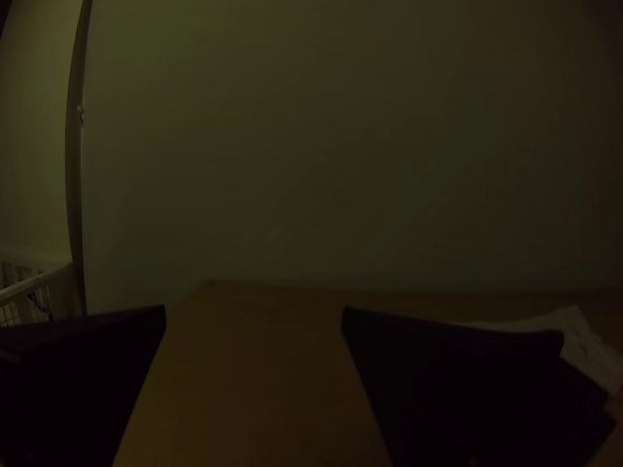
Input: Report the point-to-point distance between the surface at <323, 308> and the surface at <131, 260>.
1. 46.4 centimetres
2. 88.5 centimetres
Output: 1
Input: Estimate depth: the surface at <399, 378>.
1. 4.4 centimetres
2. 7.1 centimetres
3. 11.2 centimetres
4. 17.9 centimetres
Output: 2
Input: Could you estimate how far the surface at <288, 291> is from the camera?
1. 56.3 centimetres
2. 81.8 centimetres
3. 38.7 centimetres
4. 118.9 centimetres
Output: 1
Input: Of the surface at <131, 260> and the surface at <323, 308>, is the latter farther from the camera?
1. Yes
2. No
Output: 2
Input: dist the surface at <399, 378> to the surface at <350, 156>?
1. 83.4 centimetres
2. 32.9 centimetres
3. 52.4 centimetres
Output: 3
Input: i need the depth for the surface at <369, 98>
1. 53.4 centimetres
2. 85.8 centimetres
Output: 1
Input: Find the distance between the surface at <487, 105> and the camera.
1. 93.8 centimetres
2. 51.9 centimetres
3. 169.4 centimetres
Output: 2
